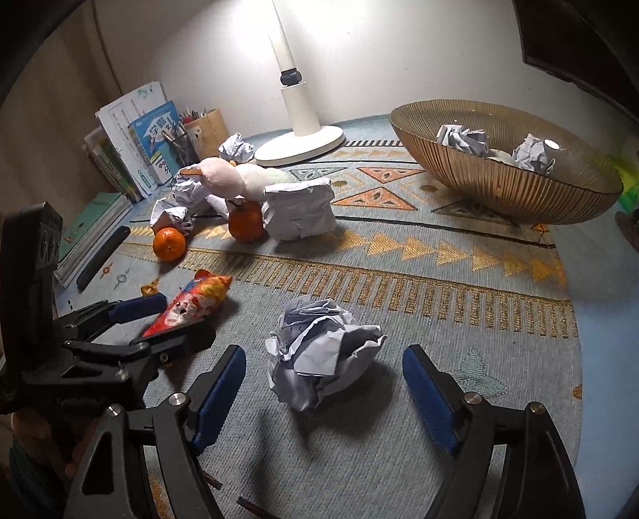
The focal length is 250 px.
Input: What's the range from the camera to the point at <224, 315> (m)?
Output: about 0.178 m
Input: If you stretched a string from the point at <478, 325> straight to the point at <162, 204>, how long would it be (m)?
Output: about 0.332 m
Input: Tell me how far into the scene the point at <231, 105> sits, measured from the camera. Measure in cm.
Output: about 44.0 cm
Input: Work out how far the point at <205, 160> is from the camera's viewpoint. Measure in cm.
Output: about 18.0 cm
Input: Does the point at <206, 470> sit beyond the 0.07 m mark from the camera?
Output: yes
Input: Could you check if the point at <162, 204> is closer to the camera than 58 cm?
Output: yes
